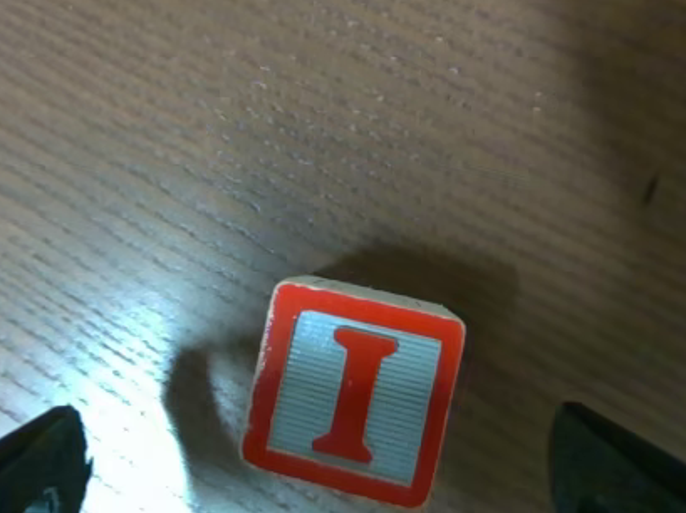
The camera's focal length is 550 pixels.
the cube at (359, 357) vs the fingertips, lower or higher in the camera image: higher
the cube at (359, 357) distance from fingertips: 2.2 centimeters
